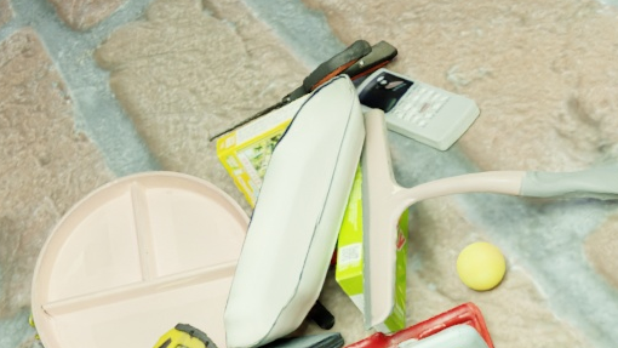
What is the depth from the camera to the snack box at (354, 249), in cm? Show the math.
Opposite edges: (361, 166), (392, 332)
Physical size across the view ~ 14.9 cm
Size in the image = sqrt((392 - 361)**2 + (332 - 166)**2) = 169 px
Focal length ~ 1110 px
Distance = focal length * physical size / size in the image = 1110 * 14.9 / 169 = 97.9 cm
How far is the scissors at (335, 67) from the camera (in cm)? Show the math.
Opposite edges: (210, 138), (397, 51)
Physical size across the view ~ 21.0 cm
Size in the image = sqrt((397 - 210)**2 + (138 - 51)**2) = 206 px
Distance = focal length * physical size / size in the image = 1110 * 21.0 / 206 = 113.2 cm
